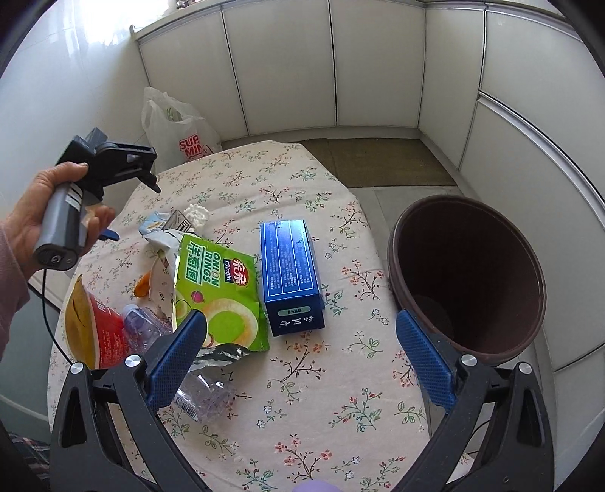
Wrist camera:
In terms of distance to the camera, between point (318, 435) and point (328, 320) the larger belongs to point (328, 320).
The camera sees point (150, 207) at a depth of 16.8 inches.
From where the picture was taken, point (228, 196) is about 15.9 inches away.
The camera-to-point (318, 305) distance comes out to 8.9 inches.
